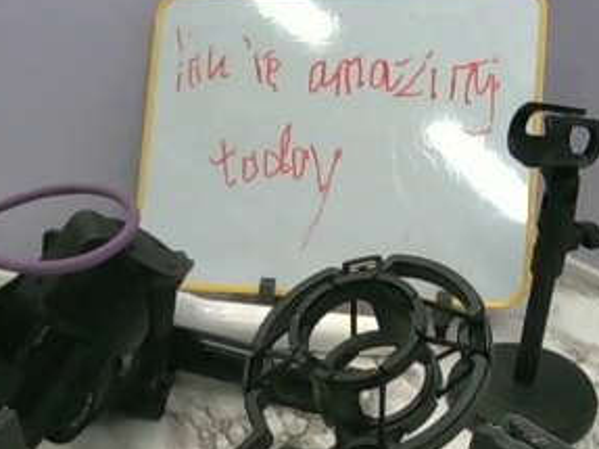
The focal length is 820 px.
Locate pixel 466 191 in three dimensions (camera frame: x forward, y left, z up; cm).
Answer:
(69.8, -14.0, 2.6)

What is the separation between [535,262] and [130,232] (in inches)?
11.00

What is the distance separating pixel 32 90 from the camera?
76.0 centimetres

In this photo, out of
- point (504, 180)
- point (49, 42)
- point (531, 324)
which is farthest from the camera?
point (49, 42)

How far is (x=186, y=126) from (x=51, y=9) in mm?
155

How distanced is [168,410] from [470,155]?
1.073 feet

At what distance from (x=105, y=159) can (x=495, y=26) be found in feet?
1.272

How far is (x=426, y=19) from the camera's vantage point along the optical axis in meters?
0.735

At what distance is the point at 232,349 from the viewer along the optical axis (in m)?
0.632

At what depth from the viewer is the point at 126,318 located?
1.494 feet

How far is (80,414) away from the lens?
46.6 cm

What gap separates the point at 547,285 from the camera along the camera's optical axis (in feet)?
1.853

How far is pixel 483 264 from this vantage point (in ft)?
2.239

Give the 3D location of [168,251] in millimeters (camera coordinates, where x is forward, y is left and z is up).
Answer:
(485, 78, -17)

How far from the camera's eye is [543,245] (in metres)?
0.554

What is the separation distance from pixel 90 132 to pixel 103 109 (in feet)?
0.083

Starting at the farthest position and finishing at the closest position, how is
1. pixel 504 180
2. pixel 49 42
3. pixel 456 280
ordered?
pixel 49 42 → pixel 504 180 → pixel 456 280

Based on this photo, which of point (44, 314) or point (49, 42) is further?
point (49, 42)

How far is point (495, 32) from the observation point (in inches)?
28.36

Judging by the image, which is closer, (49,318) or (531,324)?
(49,318)

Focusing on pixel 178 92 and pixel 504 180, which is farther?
pixel 178 92

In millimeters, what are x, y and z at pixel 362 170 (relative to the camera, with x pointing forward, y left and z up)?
(719, -54, 45)

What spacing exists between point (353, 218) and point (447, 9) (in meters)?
0.197
